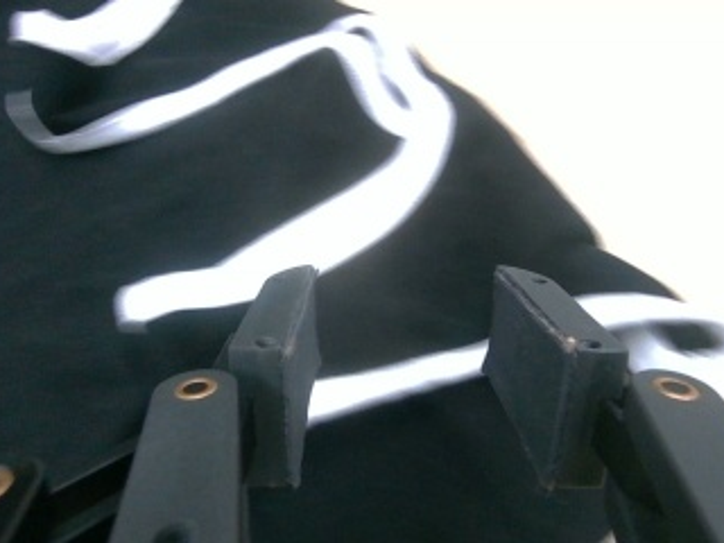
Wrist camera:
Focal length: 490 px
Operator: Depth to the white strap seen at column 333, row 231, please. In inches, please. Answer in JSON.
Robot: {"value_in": 6.8}
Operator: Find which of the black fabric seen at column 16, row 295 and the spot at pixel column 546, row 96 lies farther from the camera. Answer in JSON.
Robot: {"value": "spot at pixel column 546, row 96"}
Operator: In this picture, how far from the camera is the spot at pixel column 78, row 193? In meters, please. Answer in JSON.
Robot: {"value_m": 0.176}
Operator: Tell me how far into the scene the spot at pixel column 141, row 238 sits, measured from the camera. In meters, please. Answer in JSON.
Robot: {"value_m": 0.168}
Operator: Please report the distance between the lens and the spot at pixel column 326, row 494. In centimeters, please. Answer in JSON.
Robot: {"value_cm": 11.7}
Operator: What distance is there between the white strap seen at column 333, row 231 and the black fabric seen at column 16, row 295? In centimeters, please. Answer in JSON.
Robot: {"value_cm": 10.5}
